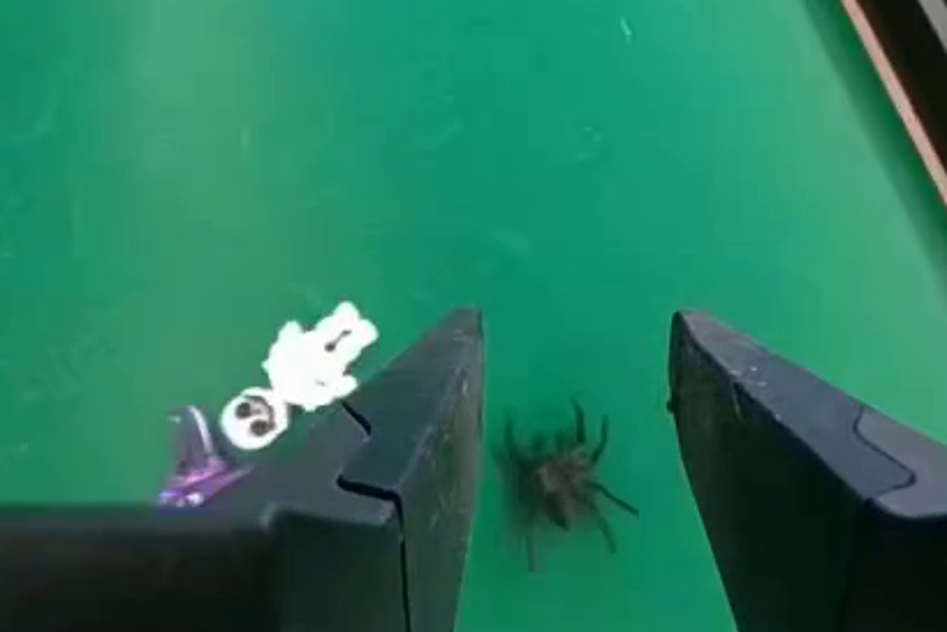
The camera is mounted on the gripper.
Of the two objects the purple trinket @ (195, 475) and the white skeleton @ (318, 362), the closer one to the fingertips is the white skeleton.
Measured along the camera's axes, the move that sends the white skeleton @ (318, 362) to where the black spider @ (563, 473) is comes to 0.053 m right, 0.025 m down and 0.002 m forward.
